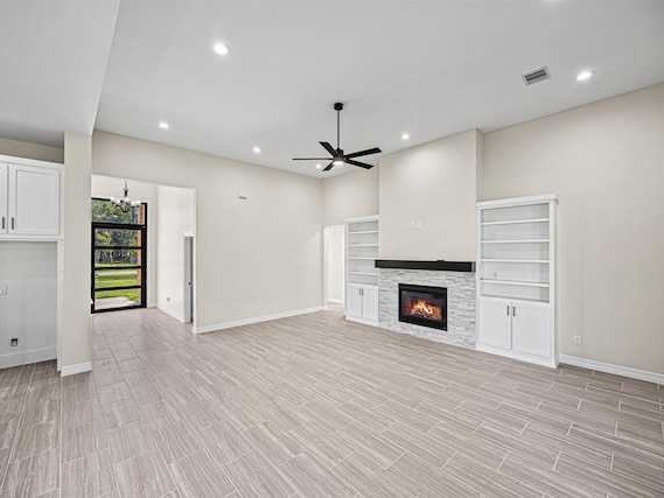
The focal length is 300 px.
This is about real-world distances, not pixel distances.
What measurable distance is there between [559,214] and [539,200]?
0.40m

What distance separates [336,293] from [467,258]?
5.04m

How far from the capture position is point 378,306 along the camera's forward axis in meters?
6.06

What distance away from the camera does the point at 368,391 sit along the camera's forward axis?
10.9ft

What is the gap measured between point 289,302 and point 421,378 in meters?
4.16

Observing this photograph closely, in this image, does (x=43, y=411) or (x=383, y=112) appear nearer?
(x=43, y=411)

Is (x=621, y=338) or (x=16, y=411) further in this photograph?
(x=621, y=338)

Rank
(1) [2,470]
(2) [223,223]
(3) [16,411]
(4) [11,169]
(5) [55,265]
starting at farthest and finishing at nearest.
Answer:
(2) [223,223], (5) [55,265], (4) [11,169], (3) [16,411], (1) [2,470]

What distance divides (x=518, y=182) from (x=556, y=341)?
2.38 meters

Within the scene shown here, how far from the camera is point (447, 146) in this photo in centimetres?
502

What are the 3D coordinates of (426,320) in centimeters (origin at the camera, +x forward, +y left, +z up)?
(527, -170, -128)

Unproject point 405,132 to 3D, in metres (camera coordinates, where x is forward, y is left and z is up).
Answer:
(4.82, -1.21, 1.91)

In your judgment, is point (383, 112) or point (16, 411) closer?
point (16, 411)

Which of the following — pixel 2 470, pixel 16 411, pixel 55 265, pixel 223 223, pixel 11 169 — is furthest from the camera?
pixel 223 223

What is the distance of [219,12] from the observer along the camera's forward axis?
235 centimetres

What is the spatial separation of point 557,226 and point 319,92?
12.4 feet

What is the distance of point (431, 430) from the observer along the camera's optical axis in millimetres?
2587

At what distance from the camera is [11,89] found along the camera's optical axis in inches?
108

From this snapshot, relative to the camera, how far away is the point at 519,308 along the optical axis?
4.25 meters

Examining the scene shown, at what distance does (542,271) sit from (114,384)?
5890mm

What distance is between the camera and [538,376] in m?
3.69

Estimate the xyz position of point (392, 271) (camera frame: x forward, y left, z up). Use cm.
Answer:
(581, -120, -44)

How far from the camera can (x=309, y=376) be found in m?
3.75
